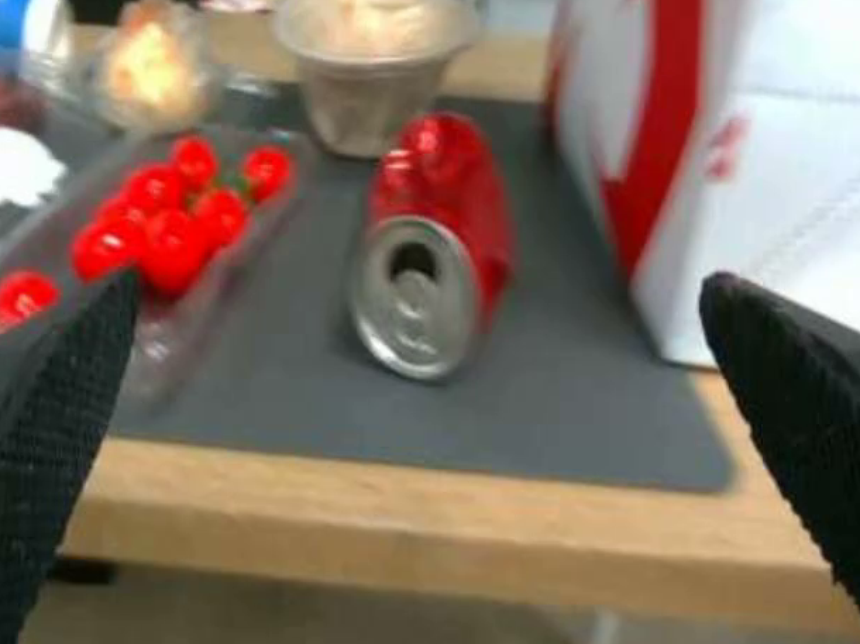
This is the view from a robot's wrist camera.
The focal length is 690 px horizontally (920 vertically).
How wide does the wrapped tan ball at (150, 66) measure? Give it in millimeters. 80 millimeters.
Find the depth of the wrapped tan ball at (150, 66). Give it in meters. 0.479 meters.
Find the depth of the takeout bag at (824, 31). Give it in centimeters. 25.8 centimeters.
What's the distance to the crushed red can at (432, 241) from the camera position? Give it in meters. 0.275 meters.
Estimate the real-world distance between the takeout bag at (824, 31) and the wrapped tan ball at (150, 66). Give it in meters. 0.393 meters.
